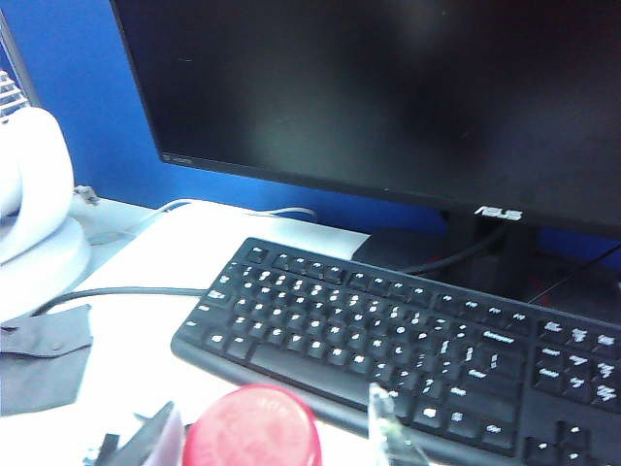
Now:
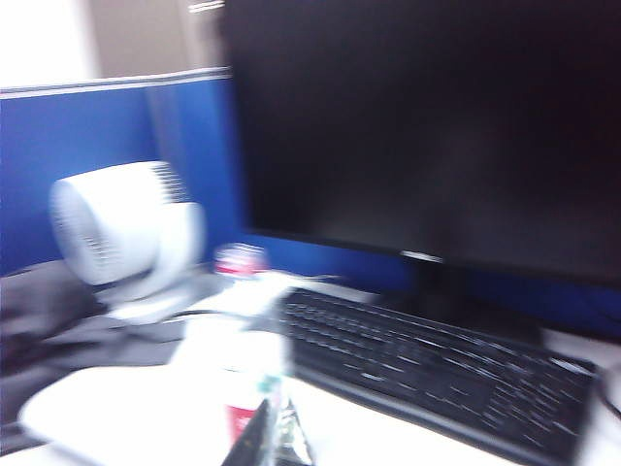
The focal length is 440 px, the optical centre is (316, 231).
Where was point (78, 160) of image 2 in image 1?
out of view
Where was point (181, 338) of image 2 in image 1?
[86, 346]
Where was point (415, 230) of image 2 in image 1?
[505, 172]
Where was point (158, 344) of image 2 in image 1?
[51, 361]
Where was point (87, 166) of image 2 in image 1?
out of view
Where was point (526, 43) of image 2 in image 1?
out of view
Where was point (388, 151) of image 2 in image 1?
[483, 21]
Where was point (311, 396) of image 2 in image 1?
[334, 448]
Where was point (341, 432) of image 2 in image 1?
out of view
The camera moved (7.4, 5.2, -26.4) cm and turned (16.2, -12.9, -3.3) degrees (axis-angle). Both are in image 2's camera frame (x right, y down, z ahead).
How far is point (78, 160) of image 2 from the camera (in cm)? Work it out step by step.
Match in image 1: out of view, so can't triangulate
Depth ~ 84.4 cm
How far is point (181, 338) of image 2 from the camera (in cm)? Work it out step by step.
Match in image 1: (86, 346)
Lens distortion: small
With the camera's turn undone = (86, 346) rotated by (-16.2, 12.9, 3.3) degrees = (173, 464)
Parallax in y = 464 - 338 = 126 px
Pixels from centre = 464 - 231 = 233 px
Depth = (focal length * move down - pixels from centre * move ahead) / parallax = (440 * 5.2 - 233 * (-26.4)) / 126 = (2288 - (-6151.2)) / 126 = 8439.2 / 126 = 67.0 cm
